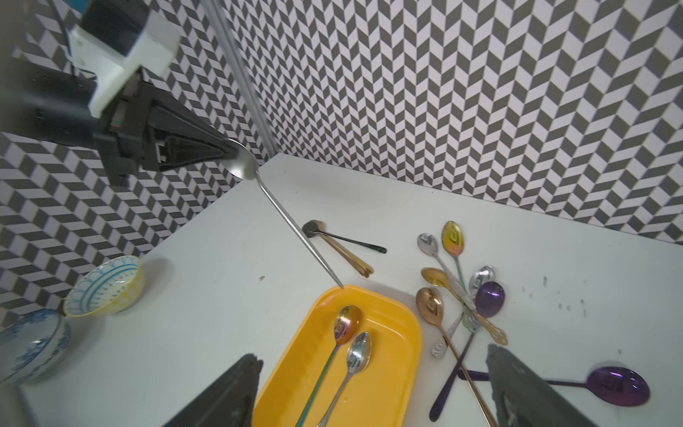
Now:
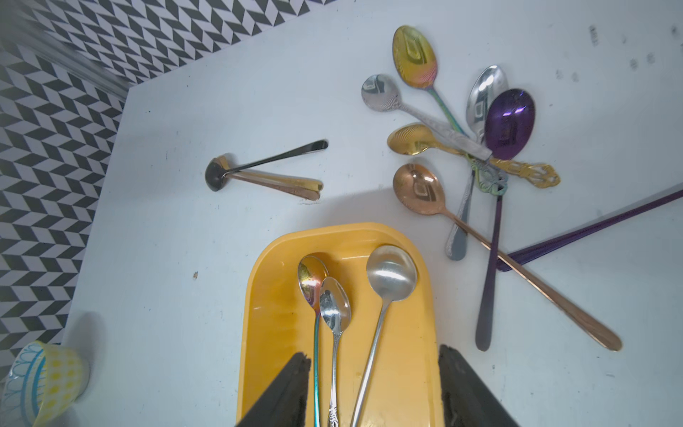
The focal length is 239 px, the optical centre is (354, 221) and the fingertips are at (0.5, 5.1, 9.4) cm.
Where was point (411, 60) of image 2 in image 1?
[450, 239]
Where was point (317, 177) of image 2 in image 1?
[371, 265]
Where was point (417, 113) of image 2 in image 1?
[443, 265]
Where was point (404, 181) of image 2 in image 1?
[424, 295]
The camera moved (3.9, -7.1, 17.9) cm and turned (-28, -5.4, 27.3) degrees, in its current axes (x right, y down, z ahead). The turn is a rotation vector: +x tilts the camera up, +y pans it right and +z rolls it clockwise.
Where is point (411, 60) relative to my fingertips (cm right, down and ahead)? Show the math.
Match in image 1: (450, 239)
Lens distortion: small, but non-square pixels can throw off triangulation
Estimated depth ≈ 25.3 cm
Right of the camera ≈ 6.0 cm
Down from the camera ≈ -15.9 cm
Offset = (right, down, depth) - fingertips = (6.0, -15.9, 25.3) - (0.5, 5.1, 9.4) = (5.5, -21.0, 15.9) cm
Would closing now pinch that exact spot? no
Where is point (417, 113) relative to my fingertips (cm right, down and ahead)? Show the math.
Match in image 1: (443, 265)
Lens distortion: small, but non-square pixels can throw off triangulation
Estimated depth ≈ 24.7 cm
Right of the camera ≈ 6.5 cm
Down from the camera ≈ -10.4 cm
Offset = (right, down, depth) - fingertips = (6.5, -10.4, 24.7) - (0.5, 5.1, 9.4) = (6.0, -15.5, 15.3) cm
Would closing now pinch that exact spot? no
